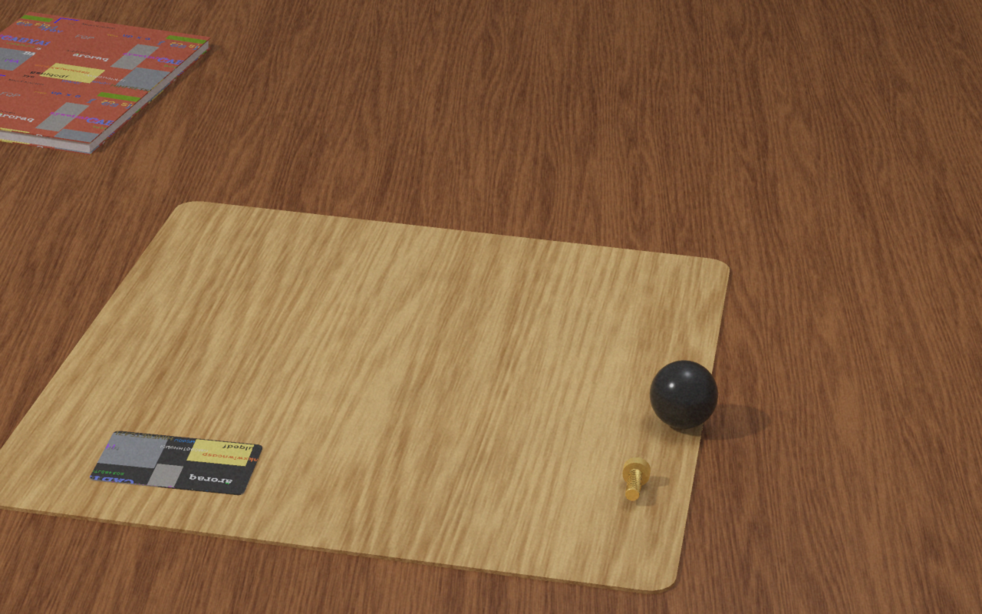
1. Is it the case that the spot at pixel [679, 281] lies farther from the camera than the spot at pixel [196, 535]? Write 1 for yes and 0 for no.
1
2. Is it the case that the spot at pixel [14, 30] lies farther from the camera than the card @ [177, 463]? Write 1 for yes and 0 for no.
1
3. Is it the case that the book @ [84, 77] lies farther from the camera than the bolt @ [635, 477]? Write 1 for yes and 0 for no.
1
